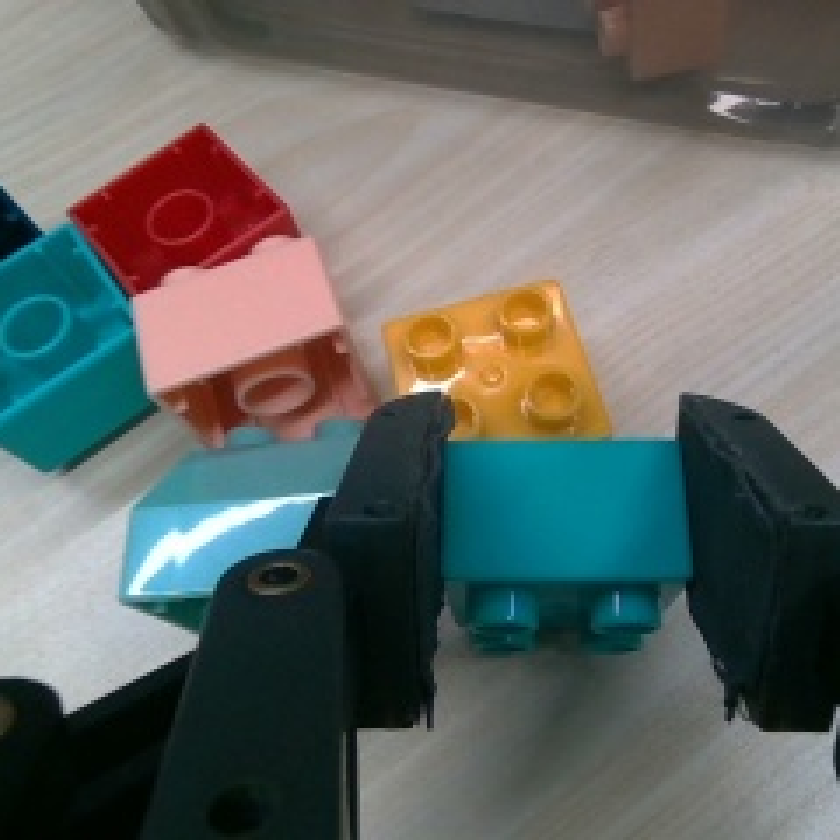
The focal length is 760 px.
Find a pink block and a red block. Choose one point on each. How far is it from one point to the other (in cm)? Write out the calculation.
Pink block: pixel (253, 362), depth ≈ 12.0 cm
Red block: pixel (190, 208), depth ≈ 14.6 cm
Difference in the image plane ≈ 3.8 cm
Depth difference = 14.6 - 12.0 = 2.6 cm
Total distance = √(difference in the image plane² + depth difference²) = √(3.8² + 2.6²) = 4.6 cm
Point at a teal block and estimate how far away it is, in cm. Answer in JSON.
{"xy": [565, 551], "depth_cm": 8.9}
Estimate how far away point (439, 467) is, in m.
0.089
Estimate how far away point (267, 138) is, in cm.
17.9
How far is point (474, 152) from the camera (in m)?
0.172
